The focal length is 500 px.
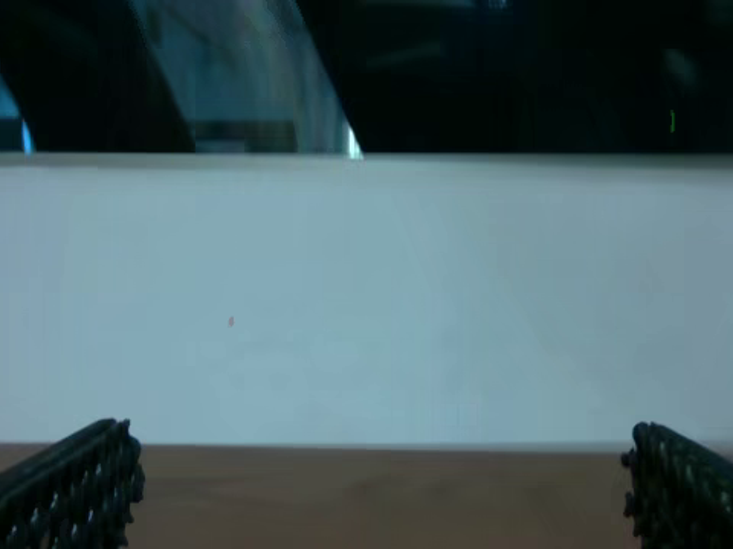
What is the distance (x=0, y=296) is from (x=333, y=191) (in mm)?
431

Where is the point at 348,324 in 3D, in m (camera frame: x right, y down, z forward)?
(-0.021, 0.062, 0.624)

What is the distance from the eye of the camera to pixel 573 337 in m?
0.623

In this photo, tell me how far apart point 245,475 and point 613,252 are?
0.520 m

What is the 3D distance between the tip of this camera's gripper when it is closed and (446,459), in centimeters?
55.3

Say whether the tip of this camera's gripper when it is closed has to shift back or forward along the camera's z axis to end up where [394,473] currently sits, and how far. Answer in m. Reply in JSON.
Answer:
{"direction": "forward", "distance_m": 0.480}

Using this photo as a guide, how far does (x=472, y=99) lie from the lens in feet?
2.005

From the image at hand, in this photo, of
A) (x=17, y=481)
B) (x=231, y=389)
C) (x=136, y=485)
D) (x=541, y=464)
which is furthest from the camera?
(x=231, y=389)

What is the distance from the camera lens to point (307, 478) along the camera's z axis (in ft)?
1.874

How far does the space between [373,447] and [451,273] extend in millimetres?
245

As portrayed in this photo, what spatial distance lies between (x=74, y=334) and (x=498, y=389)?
540 millimetres

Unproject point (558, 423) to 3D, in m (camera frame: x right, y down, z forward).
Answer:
(0.253, 0.196, 0.638)

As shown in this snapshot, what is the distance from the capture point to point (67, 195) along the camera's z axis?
0.612 m

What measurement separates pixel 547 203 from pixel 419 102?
0.663 ft

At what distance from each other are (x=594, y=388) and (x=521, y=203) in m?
0.262

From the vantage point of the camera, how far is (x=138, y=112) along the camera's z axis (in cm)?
62.9

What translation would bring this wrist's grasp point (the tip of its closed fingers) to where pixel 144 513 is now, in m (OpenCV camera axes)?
(-0.229, 0.208, 0.415)

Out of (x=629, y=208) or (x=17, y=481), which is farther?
(x=629, y=208)

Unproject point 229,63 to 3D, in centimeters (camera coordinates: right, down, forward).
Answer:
(-16.8, -26.1, 62.0)

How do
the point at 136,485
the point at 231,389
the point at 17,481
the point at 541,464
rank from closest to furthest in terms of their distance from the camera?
the point at 17,481, the point at 136,485, the point at 541,464, the point at 231,389

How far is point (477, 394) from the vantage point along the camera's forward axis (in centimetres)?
63.4

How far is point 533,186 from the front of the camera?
0.598 metres

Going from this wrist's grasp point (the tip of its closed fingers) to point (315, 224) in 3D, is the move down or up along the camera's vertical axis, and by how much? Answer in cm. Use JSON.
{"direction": "up", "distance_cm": 9.4}

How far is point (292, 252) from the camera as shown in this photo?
24.16 inches

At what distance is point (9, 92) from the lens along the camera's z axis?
635 millimetres

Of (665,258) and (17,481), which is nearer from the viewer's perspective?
(17,481)
